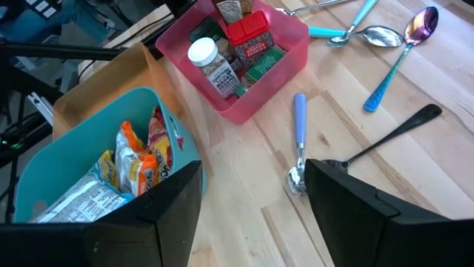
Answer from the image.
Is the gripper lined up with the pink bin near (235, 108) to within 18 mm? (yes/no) No.
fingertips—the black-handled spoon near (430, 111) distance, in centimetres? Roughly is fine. Approximately 31 cm.
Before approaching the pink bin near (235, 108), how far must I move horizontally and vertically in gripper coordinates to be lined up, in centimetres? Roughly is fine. Left: 1 cm, down: 4 cm.
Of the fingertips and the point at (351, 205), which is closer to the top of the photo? The fingertips.
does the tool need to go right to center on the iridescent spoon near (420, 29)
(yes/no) Yes.
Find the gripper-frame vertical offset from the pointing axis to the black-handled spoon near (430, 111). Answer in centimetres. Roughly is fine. Down: 3 cm.
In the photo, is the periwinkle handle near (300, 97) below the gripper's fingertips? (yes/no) No.
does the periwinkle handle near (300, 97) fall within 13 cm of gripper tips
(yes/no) No.
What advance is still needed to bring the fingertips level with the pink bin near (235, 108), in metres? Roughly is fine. Approximately 0.25 m.
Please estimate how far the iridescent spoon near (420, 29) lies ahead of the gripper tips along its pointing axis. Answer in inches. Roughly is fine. Approximately 11 in.
